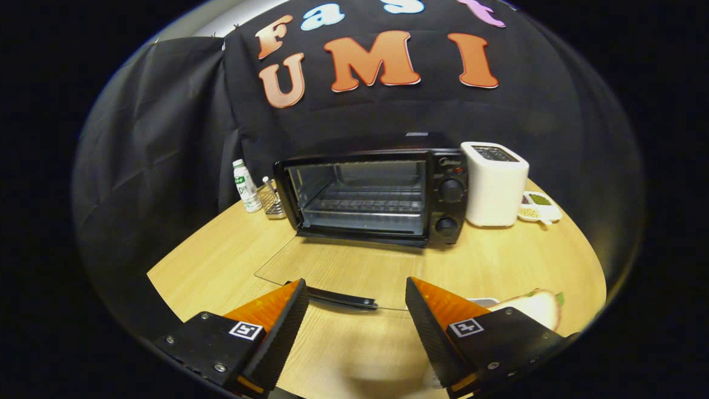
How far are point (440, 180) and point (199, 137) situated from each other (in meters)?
1.08

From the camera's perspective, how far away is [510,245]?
0.28 meters

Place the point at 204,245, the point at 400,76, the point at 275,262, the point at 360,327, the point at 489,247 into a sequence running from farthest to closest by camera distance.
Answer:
the point at 400,76 > the point at 204,245 > the point at 275,262 > the point at 489,247 > the point at 360,327

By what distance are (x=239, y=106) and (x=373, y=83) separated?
71.6cm

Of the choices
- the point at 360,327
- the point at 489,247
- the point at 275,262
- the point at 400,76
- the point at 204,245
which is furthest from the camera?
the point at 400,76

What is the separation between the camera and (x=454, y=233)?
0.29 m

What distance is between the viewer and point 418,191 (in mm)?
444

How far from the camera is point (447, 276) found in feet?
0.84

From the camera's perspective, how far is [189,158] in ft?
2.30

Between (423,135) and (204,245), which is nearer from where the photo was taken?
(423,135)

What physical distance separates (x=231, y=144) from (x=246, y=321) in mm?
1088

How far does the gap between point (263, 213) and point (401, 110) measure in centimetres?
60.8

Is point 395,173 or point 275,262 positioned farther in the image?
point 395,173

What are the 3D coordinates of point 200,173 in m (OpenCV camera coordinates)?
(-0.787, -0.155, 0.775)

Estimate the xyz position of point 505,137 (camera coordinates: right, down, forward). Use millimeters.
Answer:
(560, -264, 539)

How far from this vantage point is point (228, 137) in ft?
2.83

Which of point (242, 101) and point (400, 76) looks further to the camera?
point (242, 101)

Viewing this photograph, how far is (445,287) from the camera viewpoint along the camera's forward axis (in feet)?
0.79

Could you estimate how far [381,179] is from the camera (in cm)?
50.7

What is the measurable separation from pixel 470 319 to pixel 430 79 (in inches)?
29.50

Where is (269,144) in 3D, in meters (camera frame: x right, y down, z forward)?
(-0.427, -0.316, 0.890)

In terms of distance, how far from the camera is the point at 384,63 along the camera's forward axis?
0.54 metres

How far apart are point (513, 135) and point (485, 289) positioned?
66.1cm
